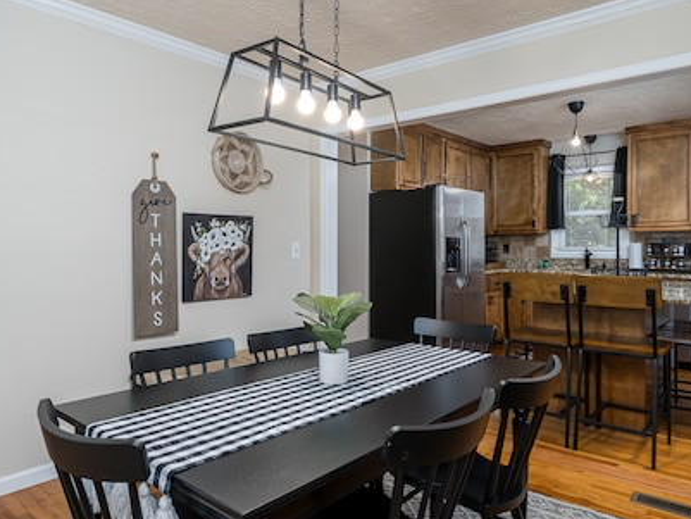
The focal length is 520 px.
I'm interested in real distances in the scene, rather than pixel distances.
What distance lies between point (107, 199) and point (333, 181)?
1.85m

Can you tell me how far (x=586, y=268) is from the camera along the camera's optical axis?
6.25 meters

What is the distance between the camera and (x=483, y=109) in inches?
135

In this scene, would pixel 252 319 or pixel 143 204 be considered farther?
pixel 252 319

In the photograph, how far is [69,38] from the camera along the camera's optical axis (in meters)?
2.74

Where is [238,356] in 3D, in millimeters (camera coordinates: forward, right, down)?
(3325, -694, 621)

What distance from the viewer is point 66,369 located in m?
2.77

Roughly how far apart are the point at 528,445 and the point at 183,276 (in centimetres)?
231

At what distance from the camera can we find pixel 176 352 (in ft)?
6.80

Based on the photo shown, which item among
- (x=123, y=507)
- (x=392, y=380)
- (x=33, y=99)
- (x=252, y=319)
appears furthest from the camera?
(x=252, y=319)

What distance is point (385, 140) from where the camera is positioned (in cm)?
481

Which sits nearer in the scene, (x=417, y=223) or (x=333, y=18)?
(x=333, y=18)

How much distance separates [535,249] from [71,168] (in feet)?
18.3

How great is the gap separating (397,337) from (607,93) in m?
2.65

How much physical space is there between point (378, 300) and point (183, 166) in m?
2.14

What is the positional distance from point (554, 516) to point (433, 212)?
96.7 inches

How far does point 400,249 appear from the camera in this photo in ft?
14.9

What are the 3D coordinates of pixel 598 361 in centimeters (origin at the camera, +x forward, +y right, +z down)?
(361, 167, 68)

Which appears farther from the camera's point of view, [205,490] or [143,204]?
[143,204]

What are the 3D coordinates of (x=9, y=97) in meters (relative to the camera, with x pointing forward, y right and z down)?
(2.52, -1.70, -0.82)

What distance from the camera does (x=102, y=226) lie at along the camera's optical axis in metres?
2.90

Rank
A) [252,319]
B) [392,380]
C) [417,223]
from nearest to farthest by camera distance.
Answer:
[392,380] < [252,319] < [417,223]

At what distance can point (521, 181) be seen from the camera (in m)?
6.44
